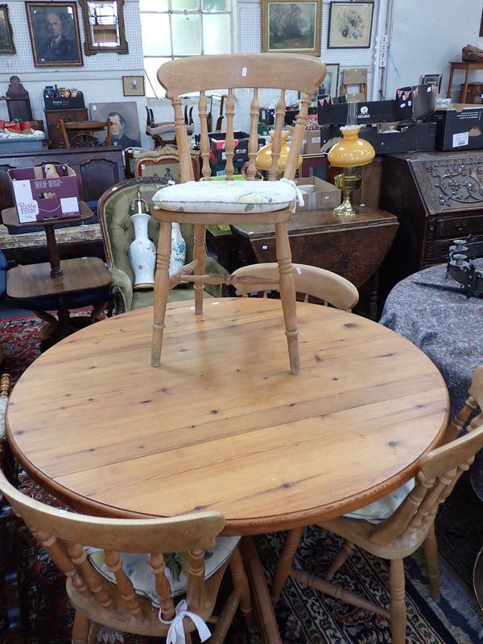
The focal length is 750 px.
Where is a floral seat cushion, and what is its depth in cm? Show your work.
Position in the image: (172, 567)
Edge pixels: (101, 574), (230, 555)
Span in the image = sqrt((230 - 101)^2 + (574 - 555)^2) = 130 px
Real span ≈ 30.1 cm
Distance = focal length * real span / span in the image = 750 * 30.1 / 130 = 173.7 cm
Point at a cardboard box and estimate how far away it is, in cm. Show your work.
Position in the image: (383, 109)
Edge pixels: (318, 117), (435, 100)
Span in the image = sqrt((435 - 318)^2 + (117 - 100)^2) = 118 px
Real span ≈ 56.3 cm
Distance = focal length * real span / span in the image = 750 * 56.3 / 118 = 357.8 cm
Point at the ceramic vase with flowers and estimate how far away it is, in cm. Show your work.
Position in the image: (142, 246)
Edge pixels: (138, 189), (144, 288)
Span in the image = sqrt((144 - 138)^2 + (288 - 189)^2) = 99 px
Real span ≈ 45.2 cm
Distance = focal length * real span / span in the image = 750 * 45.2 / 99 = 342.4 cm
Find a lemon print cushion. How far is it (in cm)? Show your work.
Position in the image: (227, 196)
Edge pixels: (153, 199), (296, 194)
Span in the image = sqrt((296 - 153)^2 + (199 - 194)^2) = 143 px
Real span ≈ 37.1 cm
Distance = focal length * real span / span in the image = 750 * 37.1 / 143 = 194.6 cm
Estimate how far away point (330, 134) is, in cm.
378.3
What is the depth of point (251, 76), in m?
2.15
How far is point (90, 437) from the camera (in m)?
1.78
